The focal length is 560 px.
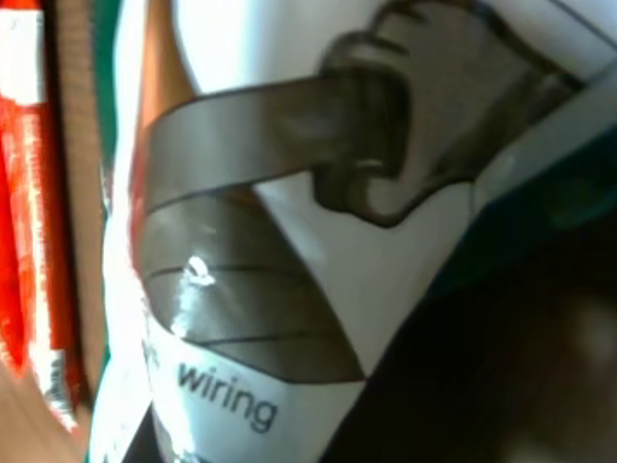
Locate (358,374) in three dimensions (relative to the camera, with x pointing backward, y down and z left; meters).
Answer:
(-0.065, 0.016, -0.005)

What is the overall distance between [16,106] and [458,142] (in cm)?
12.9

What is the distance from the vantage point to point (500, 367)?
0.280 feet

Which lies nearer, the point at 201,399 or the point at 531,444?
the point at 201,399

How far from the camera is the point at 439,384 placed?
0.304 ft

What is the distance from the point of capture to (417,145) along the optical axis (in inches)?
2.54

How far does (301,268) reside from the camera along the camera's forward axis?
0.200 ft

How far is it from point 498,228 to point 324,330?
29mm

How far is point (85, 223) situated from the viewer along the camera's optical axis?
0.16 metres

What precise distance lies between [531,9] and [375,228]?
0.03 m

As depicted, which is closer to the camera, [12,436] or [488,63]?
[488,63]

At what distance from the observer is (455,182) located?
69mm

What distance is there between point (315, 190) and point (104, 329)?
0.13 metres

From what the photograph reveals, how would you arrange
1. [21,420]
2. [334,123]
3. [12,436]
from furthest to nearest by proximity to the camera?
[12,436]
[21,420]
[334,123]

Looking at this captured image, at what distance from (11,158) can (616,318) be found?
0.510 feet

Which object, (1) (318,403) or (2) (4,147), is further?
(2) (4,147)

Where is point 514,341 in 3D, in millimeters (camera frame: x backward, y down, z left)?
(-83, 15, -27)

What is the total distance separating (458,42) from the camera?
0.06 m

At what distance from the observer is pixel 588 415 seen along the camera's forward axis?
0.259ft

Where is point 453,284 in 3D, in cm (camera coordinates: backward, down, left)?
(-8.6, 0.8, -2.0)

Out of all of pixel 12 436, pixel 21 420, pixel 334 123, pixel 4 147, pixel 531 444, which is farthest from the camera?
pixel 12 436

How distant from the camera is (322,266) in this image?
0.06 m

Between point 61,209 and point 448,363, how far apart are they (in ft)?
0.41
